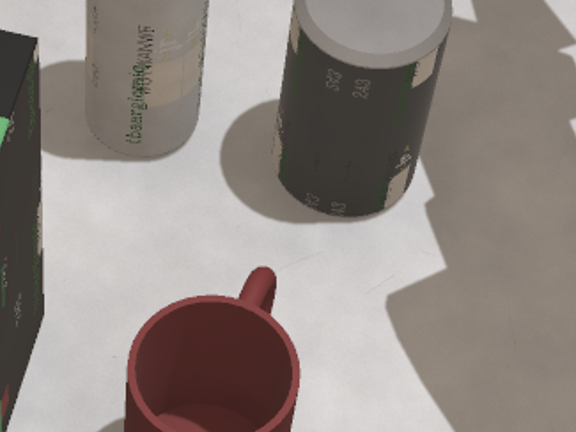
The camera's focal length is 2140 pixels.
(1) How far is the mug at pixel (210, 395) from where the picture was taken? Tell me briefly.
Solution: 90.4 cm or so.
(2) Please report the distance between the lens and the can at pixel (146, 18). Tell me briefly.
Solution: Around 88.9 cm.
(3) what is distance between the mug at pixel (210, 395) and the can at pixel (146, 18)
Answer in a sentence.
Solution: The distance is about 16.1 cm.
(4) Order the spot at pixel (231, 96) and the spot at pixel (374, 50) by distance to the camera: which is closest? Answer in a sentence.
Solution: The spot at pixel (374, 50) is closest.
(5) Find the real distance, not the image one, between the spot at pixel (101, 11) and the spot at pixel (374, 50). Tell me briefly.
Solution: Straight line: 11.8 cm.
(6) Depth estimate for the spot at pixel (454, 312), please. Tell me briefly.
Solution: Roughly 95.1 cm.
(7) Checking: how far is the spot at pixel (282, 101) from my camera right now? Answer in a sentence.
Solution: The depth is 93.8 cm.
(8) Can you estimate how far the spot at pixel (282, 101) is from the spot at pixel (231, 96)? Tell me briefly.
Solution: Estimated: 7.1 cm.
